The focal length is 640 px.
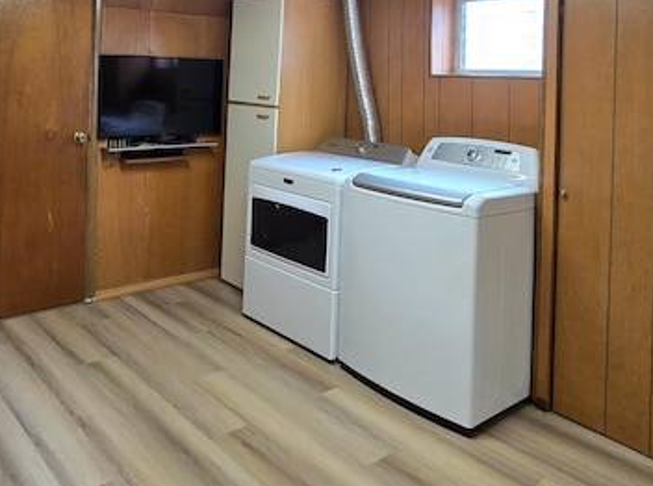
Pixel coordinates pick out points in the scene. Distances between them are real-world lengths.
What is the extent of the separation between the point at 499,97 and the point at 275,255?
1452 millimetres

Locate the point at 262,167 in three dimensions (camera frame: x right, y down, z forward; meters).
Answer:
(-0.38, -0.44, 3.67)

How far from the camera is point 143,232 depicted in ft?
13.7

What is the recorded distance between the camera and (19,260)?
358cm

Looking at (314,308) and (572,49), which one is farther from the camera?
(314,308)

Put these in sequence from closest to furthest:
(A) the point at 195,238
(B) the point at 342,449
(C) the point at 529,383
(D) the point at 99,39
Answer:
(B) the point at 342,449 < (C) the point at 529,383 < (D) the point at 99,39 < (A) the point at 195,238

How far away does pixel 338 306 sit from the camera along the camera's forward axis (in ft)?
10.8

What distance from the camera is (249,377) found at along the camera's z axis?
312 cm

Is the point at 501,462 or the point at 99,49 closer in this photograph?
the point at 501,462

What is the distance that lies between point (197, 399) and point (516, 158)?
1.82m

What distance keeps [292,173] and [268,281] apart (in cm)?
65

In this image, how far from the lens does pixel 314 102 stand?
4093mm

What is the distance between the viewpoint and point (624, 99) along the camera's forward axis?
2.63 meters

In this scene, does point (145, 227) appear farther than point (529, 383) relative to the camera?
Yes

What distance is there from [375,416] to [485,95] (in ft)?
5.69

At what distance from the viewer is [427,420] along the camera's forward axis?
2.87 m

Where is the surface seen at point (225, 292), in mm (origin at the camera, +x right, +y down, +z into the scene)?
(-698, 330, 4338)

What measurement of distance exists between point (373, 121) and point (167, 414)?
2110mm

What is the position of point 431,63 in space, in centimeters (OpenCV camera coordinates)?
(58, -102, 365)

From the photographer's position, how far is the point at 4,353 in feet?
10.3

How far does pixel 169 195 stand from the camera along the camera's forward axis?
4.26 meters

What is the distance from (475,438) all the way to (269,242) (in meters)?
1.52

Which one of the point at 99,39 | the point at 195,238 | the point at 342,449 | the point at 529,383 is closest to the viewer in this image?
the point at 342,449
